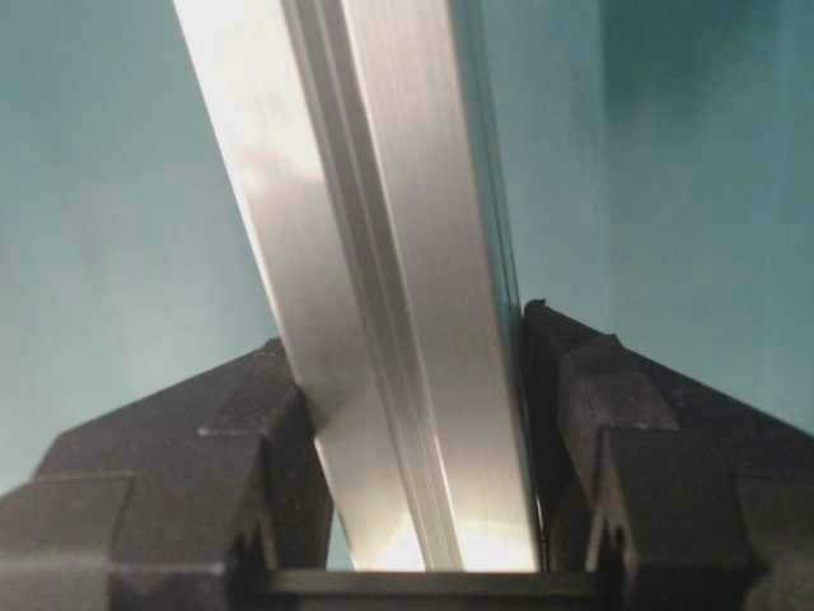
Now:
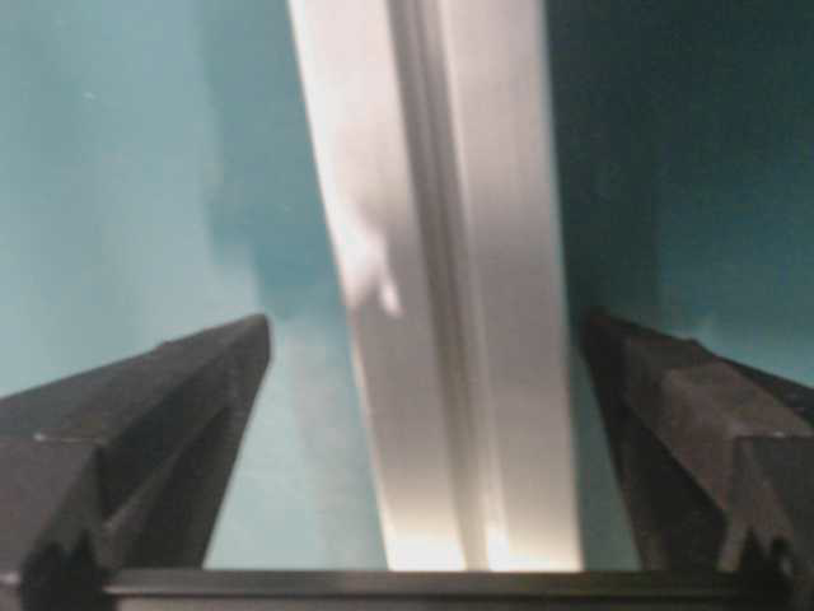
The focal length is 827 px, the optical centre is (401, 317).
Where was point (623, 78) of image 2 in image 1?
out of view
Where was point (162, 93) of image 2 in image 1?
out of view
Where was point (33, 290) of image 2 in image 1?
[198, 85]
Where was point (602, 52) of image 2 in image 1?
out of view
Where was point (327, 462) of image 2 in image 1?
hidden
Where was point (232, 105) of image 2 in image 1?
out of view
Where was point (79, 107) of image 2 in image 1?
out of view
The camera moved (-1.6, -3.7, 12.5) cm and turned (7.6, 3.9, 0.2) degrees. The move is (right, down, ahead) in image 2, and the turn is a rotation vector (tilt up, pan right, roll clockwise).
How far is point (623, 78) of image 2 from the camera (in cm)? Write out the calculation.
Match in image 1: out of view, so can't triangulate
Depth by eye ~ 14.2 cm
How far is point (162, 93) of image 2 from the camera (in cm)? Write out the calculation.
Match in image 1: out of view, so can't triangulate
Depth by eye ~ 15.0 cm
